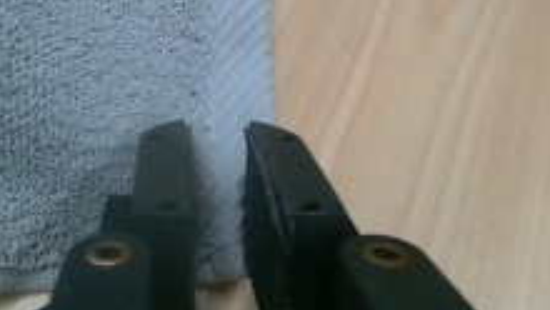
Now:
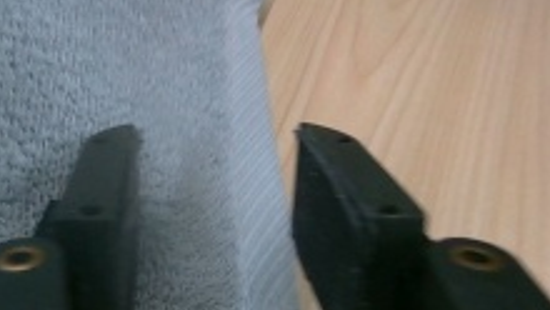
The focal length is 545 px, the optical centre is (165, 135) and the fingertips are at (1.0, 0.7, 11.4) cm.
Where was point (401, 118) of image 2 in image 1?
[484, 60]
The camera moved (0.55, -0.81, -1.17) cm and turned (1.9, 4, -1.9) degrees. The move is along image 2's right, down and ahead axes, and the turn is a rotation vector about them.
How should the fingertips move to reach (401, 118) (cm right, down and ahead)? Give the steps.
Same point in image 1: (484, 60)
Lens distortion: small
Corrected for the turn = (484, 60) rotated by (-1.9, -4, 1.9) degrees = (436, 90)
Shift in x = 436 − 401 = 35 px
Pixels from centre = 436 − 165 = 271 px
Depth = (focal length × move right − pixels from centre × move ahead) / shift = (545 × 0.55 − 271 × (-1.17)) / 35 = (299.75 − (-317.07)) / 35 = 616.82 / 35 = 17.6 cm
Right of the camera = (x − centre x) × depth / focal length = (401 − 165) × 17.6 / 545 = 7.6 cm
Down from the camera = (y − centre y) × depth / focal length = (118 − 135) × 17.6 / 545 = -0.5 cm
From the fingertips = (right, down, depth) − fingertips = (7.6, -0.5, 17.6) − (1.0, 0.7, 11.4) = (6.6, -1.2, 6.2) cm
Between the fingers? no
